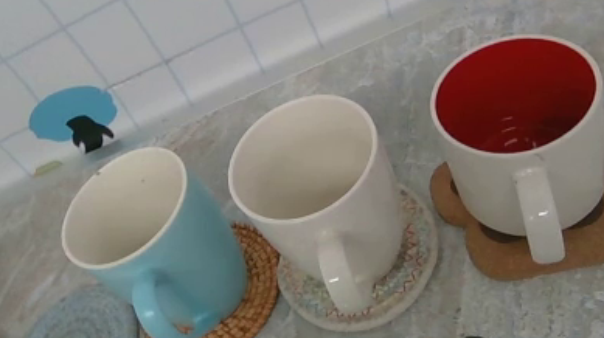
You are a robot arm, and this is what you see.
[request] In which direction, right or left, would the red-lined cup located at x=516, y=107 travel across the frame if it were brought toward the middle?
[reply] left
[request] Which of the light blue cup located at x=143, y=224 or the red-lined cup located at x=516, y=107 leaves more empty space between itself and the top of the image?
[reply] the light blue cup
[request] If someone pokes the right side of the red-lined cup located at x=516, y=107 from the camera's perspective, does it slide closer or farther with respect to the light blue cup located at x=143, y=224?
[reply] closer
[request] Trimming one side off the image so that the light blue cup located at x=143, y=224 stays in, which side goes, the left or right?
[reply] right
